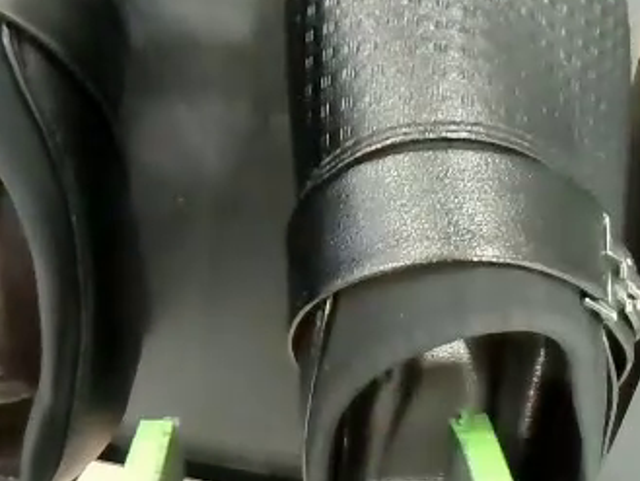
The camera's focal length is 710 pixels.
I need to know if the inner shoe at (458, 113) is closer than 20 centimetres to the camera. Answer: yes
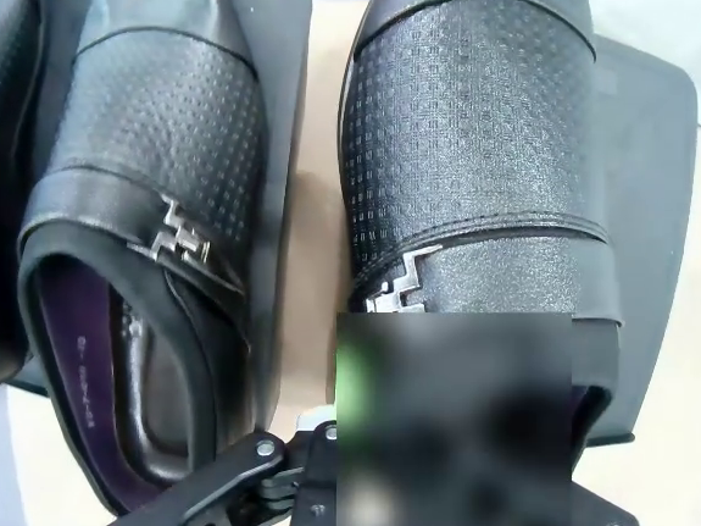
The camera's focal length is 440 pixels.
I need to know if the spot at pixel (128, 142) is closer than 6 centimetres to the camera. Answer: no
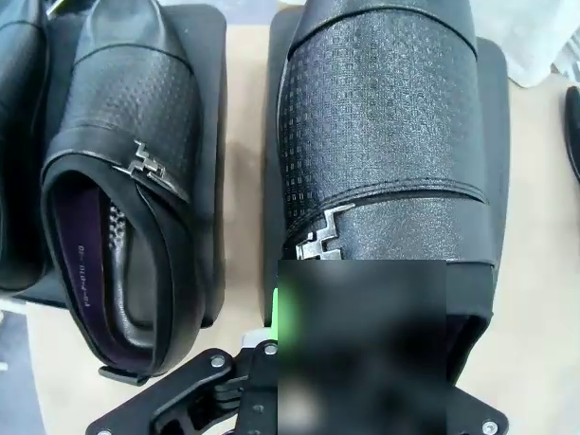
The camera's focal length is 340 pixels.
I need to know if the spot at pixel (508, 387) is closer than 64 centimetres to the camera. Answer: yes
